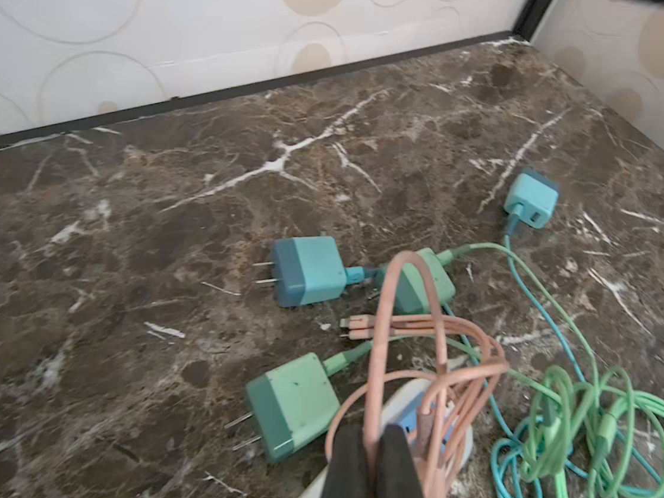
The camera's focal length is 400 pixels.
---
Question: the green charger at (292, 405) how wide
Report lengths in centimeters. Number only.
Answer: 4.5

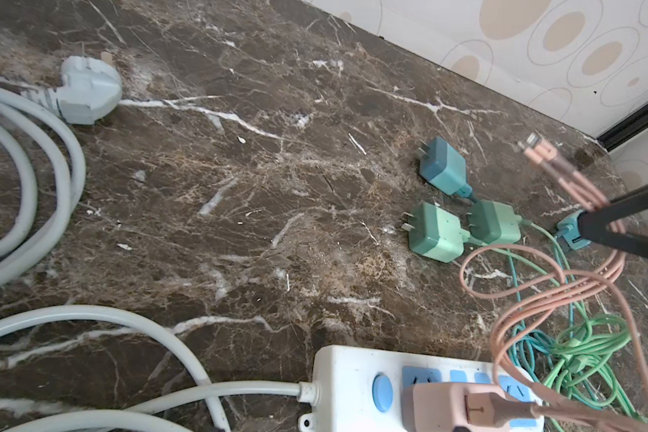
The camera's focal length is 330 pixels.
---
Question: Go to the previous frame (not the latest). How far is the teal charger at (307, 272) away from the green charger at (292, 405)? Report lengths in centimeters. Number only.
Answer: 8.0

